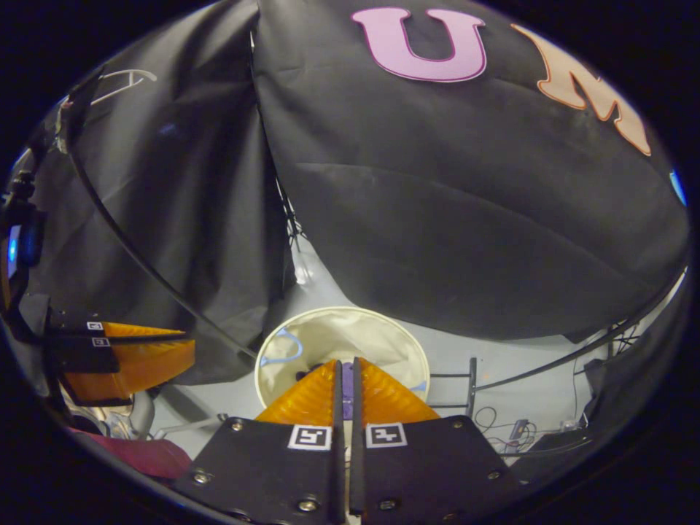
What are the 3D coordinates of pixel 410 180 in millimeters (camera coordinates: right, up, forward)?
(151, 232, 529)

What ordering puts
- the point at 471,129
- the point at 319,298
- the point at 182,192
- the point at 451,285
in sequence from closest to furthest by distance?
the point at 471,129 → the point at 182,192 → the point at 451,285 → the point at 319,298

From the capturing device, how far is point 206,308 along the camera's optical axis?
729mm

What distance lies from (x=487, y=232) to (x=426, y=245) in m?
0.18

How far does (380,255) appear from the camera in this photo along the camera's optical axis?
0.76 m

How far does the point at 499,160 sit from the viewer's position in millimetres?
377

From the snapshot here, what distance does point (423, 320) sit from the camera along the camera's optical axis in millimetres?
882

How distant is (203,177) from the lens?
0.50m

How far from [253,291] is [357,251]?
1.387 feet

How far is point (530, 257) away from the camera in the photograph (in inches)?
18.83

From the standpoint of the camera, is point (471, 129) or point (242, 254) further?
point (242, 254)

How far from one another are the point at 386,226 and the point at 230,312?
68.7 centimetres

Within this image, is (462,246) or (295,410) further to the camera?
(462,246)

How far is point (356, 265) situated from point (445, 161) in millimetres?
520

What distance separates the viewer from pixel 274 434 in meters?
0.06

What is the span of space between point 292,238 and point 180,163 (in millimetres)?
547

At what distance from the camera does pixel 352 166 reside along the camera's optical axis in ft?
1.88

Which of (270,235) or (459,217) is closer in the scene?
(459,217)

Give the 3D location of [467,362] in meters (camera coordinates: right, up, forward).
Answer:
(0.530, -0.507, 0.855)

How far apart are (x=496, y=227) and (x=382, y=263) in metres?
0.40

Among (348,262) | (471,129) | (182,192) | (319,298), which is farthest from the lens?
(319,298)

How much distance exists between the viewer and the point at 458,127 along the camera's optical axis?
37.6 cm

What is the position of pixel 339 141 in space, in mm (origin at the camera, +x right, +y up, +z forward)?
(-26, 364, 534)
